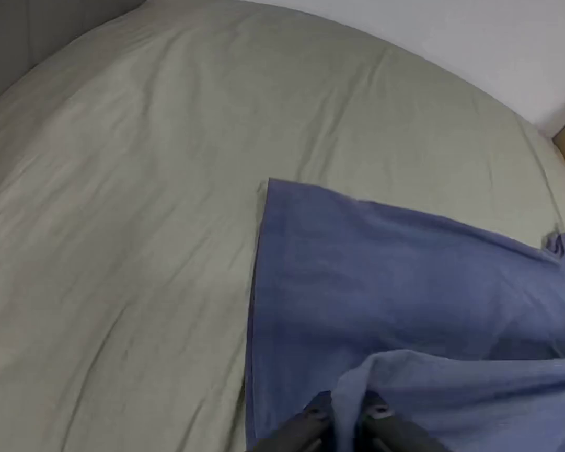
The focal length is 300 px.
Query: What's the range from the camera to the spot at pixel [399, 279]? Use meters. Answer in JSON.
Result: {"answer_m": 0.257}
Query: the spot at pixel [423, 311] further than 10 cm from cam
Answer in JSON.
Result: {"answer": true}
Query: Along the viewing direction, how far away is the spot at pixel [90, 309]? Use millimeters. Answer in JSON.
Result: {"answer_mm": 192}
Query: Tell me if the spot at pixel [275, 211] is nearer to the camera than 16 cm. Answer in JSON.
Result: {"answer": false}
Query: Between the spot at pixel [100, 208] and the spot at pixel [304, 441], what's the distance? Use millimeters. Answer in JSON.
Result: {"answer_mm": 258}
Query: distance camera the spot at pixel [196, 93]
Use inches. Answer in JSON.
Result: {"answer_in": 14.6}
